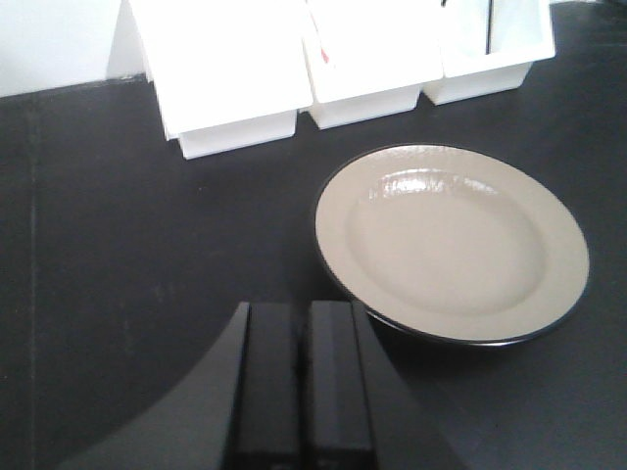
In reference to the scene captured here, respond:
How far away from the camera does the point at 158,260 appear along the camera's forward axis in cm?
46.4

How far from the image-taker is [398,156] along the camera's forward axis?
1.551ft

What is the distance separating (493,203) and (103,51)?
51.0cm

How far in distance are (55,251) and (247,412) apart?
0.45 metres

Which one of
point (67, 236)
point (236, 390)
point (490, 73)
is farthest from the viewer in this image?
point (490, 73)

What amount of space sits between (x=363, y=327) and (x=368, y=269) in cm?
28.7

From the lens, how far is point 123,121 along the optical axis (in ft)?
2.09

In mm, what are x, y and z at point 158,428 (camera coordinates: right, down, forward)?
(-22, 32, 74)

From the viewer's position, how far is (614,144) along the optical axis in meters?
0.59

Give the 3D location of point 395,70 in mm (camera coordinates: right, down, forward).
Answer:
(115, -176, 596)

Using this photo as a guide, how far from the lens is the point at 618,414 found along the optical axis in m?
0.35

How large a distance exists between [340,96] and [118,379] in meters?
0.36

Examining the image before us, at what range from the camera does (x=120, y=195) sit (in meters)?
0.53

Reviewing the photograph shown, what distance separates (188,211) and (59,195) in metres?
0.15

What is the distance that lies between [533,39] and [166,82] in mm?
452

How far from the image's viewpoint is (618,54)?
0.76 m

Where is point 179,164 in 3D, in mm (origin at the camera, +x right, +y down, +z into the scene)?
(-143, -59, 571)

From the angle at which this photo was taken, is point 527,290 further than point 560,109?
No

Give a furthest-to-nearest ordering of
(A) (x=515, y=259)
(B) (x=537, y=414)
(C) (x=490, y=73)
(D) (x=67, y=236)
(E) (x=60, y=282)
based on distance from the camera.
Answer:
(C) (x=490, y=73), (D) (x=67, y=236), (E) (x=60, y=282), (A) (x=515, y=259), (B) (x=537, y=414)

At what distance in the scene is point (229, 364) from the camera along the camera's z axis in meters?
0.09

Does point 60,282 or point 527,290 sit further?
point 60,282

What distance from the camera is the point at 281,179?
545mm
